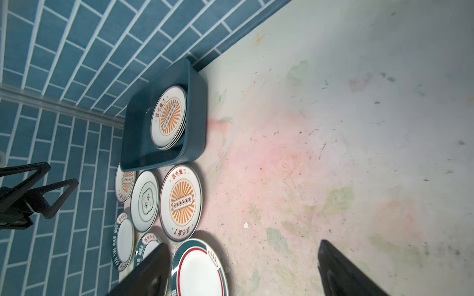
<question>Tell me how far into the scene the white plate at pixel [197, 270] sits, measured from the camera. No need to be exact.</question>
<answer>The white plate at pixel [197, 270] sits 38 cm from the camera.</answer>
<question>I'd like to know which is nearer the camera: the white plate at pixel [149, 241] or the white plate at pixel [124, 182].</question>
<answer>Depth-wise, of the white plate at pixel [149, 241] and the white plate at pixel [124, 182], the nearer is the white plate at pixel [149, 241].</answer>
